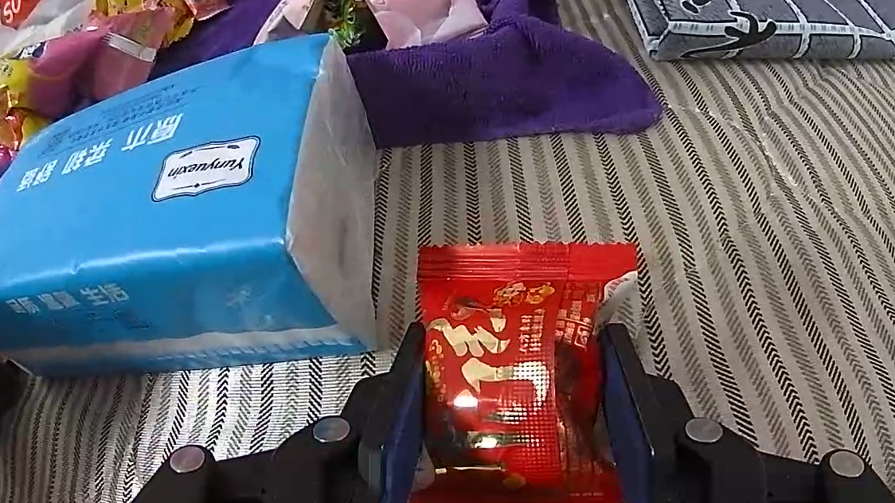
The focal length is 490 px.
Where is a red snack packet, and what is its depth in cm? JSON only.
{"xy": [509, 316], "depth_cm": 10.4}
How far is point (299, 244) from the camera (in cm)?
8.9
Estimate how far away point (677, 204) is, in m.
0.156
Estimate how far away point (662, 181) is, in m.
0.164
